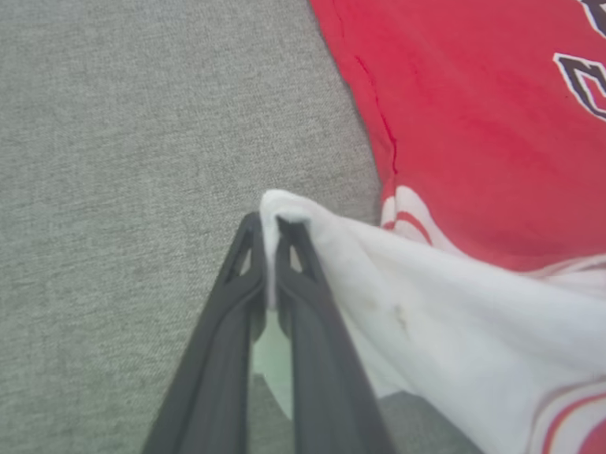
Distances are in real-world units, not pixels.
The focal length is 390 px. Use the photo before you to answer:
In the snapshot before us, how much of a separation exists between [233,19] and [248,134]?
2.73 inches

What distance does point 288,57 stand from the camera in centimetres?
17.0

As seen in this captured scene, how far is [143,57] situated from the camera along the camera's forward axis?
16.6 cm

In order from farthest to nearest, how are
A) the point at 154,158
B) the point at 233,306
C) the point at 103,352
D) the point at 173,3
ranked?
the point at 173,3
the point at 154,158
the point at 103,352
the point at 233,306

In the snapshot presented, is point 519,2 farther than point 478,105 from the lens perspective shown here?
Yes

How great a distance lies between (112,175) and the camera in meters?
0.144

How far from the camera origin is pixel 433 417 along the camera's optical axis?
127 mm

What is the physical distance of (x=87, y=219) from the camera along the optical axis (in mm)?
137

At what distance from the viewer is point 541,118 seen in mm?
162

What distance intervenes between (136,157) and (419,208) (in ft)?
0.360

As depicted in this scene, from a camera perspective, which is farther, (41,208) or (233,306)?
(41,208)

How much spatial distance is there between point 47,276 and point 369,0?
188 millimetres

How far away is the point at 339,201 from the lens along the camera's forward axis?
14.5 centimetres

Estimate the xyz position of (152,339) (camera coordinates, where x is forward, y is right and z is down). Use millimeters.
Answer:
(125, -48, 36)

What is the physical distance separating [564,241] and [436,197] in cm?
4.8

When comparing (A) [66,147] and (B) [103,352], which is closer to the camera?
(B) [103,352]

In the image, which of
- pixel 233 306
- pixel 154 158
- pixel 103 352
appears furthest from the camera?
pixel 154 158

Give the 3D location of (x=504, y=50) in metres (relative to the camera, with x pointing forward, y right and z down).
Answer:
(0.177, 0.096, -0.084)

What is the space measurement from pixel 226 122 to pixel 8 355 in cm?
11.1

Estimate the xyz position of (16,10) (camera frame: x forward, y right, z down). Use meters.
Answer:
(0.178, -0.146, -0.110)

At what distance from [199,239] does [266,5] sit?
12.6 cm

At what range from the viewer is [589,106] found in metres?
0.166

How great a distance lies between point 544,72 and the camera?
0.566ft
